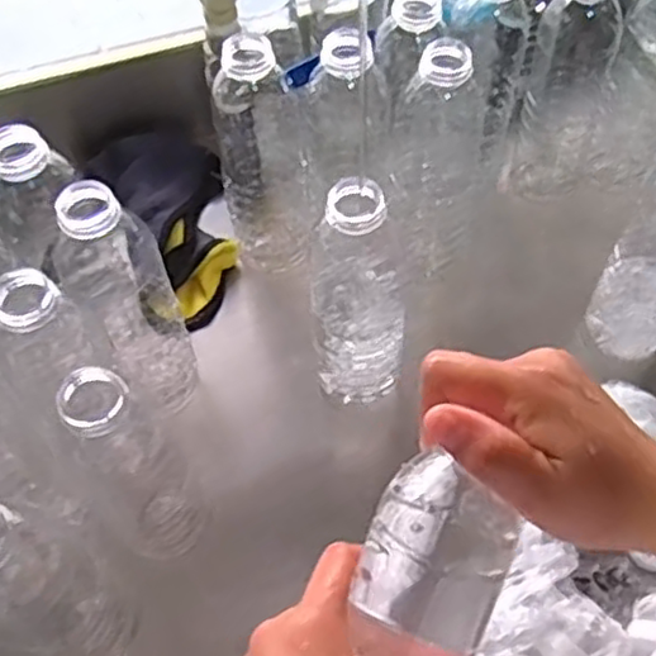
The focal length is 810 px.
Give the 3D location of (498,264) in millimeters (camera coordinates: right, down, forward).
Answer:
(155, -58, 734)

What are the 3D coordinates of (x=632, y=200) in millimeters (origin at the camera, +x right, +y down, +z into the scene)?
(271, -113, 712)

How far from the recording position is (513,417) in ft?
1.032

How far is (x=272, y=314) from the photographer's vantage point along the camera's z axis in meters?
0.704

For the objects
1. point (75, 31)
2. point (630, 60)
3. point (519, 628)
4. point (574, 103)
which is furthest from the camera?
point (630, 60)

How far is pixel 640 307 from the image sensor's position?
1.868 feet

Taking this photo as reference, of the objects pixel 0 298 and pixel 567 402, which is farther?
pixel 0 298

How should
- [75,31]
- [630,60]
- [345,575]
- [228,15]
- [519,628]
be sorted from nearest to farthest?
1. [345,575]
2. [519,628]
3. [228,15]
4. [75,31]
5. [630,60]

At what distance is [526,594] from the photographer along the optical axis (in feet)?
1.634

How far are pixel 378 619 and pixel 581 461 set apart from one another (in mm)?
112

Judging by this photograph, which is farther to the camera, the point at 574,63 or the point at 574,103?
the point at 574,103

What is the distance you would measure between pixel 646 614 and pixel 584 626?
0.162ft

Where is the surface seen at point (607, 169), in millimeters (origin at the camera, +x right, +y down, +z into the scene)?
(248, -141, 712)

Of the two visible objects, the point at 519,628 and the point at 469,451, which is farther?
the point at 519,628

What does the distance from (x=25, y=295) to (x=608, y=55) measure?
44.2cm

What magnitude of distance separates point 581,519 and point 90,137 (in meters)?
0.631

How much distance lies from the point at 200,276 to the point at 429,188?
7.69 inches

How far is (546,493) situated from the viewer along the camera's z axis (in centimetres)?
30.6

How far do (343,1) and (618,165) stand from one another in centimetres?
27.9

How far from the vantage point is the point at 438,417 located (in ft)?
1.011

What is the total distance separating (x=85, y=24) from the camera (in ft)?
2.463

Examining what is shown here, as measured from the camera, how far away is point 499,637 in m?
0.478

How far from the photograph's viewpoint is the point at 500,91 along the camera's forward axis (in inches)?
25.21
